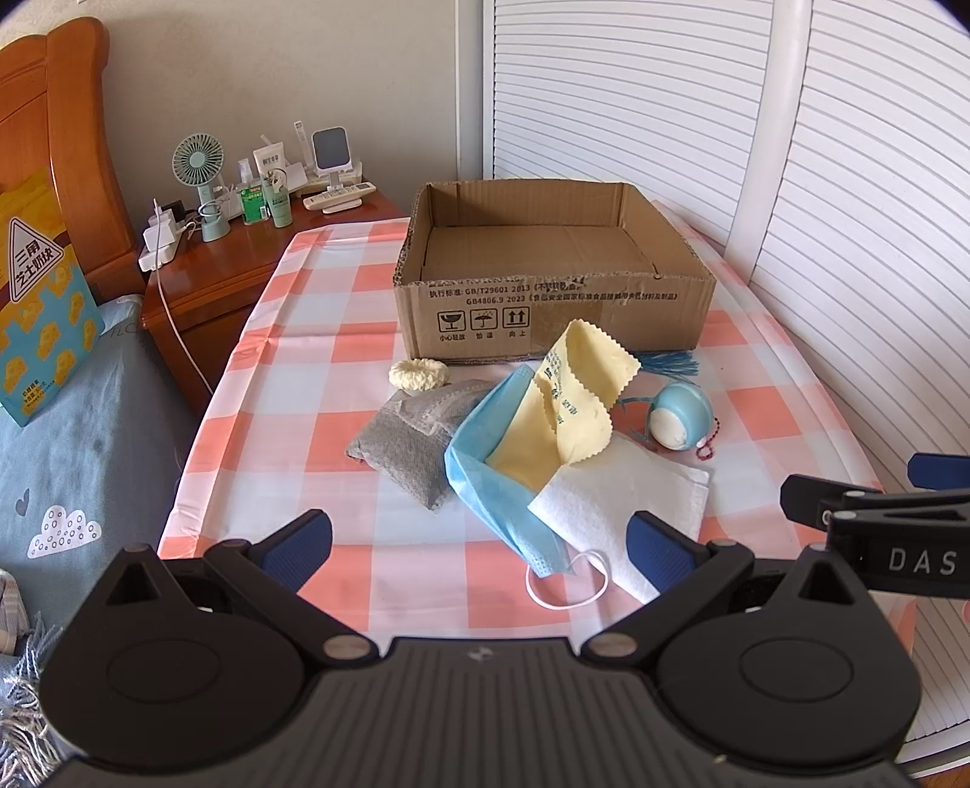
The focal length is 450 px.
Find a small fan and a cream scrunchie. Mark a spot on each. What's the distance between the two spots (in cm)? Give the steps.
Small fan: at (197, 160), depth ≈ 60.7 cm
Cream scrunchie: at (419, 373), depth ≈ 33.1 cm
Gap in the image plane ≈ 62.8 cm
Depth gap = 60.7 - 33.1 = 27.6 cm
Distance = √(gap in the image plane² + depth gap²) = √(62.8² + 27.6²) = 68.6 cm
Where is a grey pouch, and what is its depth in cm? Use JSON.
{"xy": [405, 439], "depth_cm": 29.4}
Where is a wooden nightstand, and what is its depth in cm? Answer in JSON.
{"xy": [213, 283], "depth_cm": 59.2}
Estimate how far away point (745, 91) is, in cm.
39.5
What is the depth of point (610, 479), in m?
0.249
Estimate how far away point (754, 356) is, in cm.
36.7
